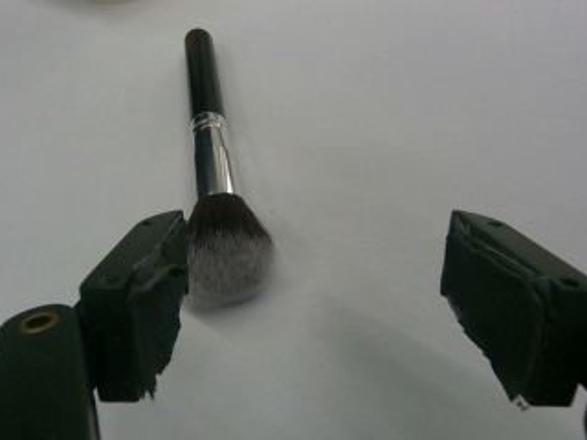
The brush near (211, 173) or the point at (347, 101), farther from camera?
The point at (347, 101).

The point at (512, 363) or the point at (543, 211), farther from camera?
The point at (543, 211).

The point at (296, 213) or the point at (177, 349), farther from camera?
The point at (296, 213).

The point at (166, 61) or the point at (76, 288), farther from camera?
The point at (166, 61).

